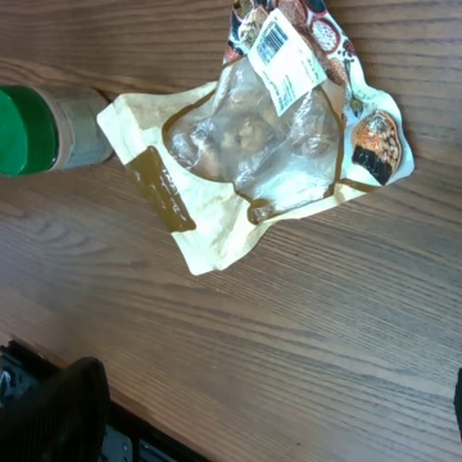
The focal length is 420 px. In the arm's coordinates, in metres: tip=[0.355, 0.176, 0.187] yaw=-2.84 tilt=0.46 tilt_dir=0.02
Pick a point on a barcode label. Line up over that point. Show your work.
Barcode label: at (285, 51)
Going straight down, the gripper lands at: (426, 200)
Gap right in the image ~ -0.083 m
Gap up in the image ~ 0.088 m
Image right, in the arm's axes = (cos(yaw), sin(yaw)) = (cos(-2.84), sin(-2.84)) = (-0.955, -0.297)
Image up, in the arm's axes = (-sin(yaw), cos(yaw)) = (0.297, -0.955)
Move = gap right * image right + gap up * image up = -0.083 * (-0.955, -0.297) + 0.088 * (0.297, -0.955) = (0.105, -0.059) m
Goal = tip + move = (0.355, 0.176) + (0.105, -0.059) = (0.460, 0.117) m
Length of the move = sqrt(0.105**2 + (-0.059)**2) = 0.120 m
Lined up before moving (within 0.02 m)? 0.120 >= 0.02, so no
